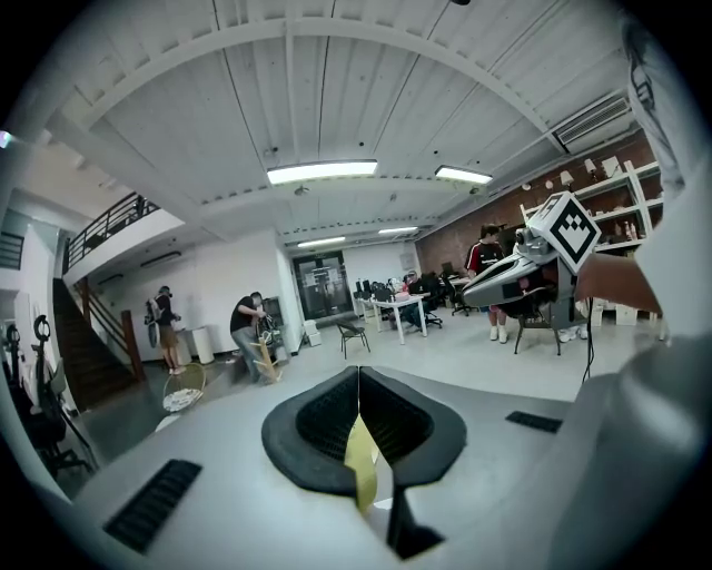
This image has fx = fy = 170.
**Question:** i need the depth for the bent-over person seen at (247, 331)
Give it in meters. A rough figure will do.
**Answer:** Roughly 2.08 meters

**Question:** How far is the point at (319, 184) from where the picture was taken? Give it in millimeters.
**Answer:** Roughly 2331 millimeters

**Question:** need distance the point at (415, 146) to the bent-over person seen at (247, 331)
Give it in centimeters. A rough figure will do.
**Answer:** Roughly 347 centimeters

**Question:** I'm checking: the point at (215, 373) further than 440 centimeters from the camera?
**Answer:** No

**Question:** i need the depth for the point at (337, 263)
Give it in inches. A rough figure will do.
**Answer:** Roughly 217 inches

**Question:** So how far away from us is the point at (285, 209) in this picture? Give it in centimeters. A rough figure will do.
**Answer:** Roughly 289 centimeters

